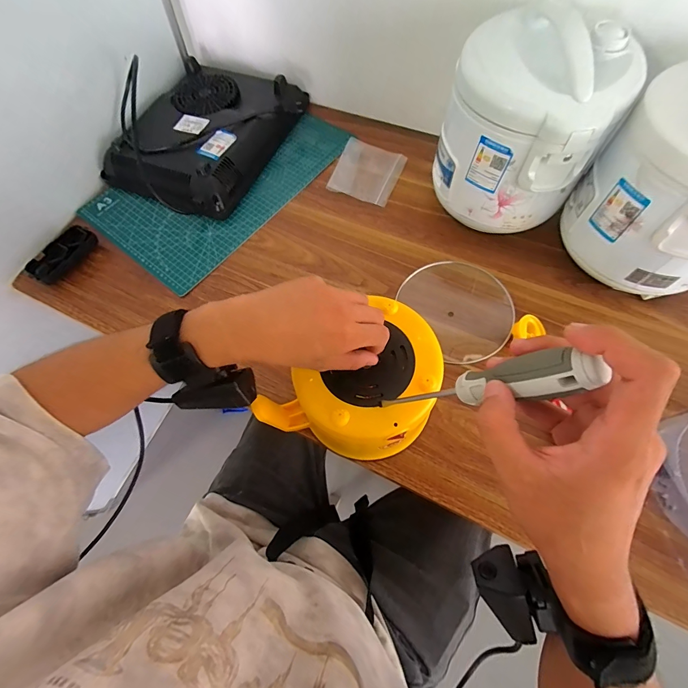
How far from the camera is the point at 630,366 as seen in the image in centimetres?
15.2

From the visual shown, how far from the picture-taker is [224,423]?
1.165m

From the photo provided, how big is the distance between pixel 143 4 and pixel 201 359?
2.412 feet

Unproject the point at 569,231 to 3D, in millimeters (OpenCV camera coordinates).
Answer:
(323, -162, 488)

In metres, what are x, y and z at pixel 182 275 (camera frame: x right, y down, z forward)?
(-0.260, -0.110, 0.547)

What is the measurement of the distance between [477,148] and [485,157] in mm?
15

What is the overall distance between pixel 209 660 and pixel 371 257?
49.3cm

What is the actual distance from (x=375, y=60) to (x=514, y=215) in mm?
412

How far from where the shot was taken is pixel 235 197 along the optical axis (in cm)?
59.7

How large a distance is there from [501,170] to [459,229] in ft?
0.421

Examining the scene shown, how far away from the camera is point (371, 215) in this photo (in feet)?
1.914

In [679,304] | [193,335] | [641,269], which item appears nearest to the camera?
[193,335]

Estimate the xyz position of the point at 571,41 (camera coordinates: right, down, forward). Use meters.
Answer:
(0.245, -0.326, 0.367)

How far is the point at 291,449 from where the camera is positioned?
615 mm

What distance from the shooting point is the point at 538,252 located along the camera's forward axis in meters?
0.523

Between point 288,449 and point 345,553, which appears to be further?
point 288,449

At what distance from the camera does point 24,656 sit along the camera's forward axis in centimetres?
19.4

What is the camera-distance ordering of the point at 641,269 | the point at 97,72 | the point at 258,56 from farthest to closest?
1. the point at 258,56
2. the point at 97,72
3. the point at 641,269

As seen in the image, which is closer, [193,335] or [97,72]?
[193,335]

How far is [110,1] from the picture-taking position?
0.548 m

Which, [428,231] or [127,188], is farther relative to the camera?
[127,188]

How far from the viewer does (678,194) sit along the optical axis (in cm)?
35.5

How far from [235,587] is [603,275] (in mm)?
565
